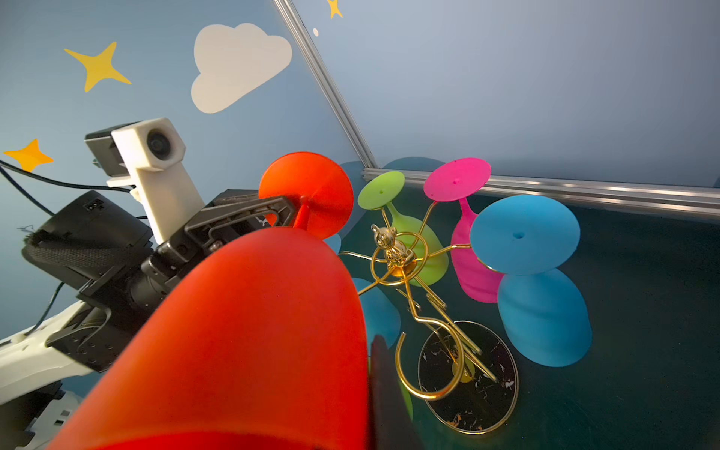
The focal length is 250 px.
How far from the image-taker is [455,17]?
461 millimetres

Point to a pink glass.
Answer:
(473,268)

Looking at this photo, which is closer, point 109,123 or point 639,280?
point 639,280

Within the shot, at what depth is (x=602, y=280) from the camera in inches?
16.54

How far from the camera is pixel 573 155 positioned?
1.574 ft

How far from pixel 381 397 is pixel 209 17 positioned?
0.83 m

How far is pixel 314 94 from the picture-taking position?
0.82 m

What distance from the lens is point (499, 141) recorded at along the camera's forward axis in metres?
0.56

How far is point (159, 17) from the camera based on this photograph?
1.882ft

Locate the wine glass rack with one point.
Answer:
(391, 249)

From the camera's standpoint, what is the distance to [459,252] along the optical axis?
33.3 centimetres

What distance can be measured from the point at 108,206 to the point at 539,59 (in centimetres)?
59.2

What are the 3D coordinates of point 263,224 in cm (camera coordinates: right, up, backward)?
(-8.1, -1.5, -20.7)

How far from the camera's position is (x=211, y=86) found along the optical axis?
2.132ft

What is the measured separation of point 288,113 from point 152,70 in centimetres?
32.5

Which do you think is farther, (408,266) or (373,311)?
(373,311)

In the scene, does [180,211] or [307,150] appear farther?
[307,150]

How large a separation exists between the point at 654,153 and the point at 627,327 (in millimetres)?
256

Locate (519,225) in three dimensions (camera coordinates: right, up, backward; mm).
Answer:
(133, -16, -214)
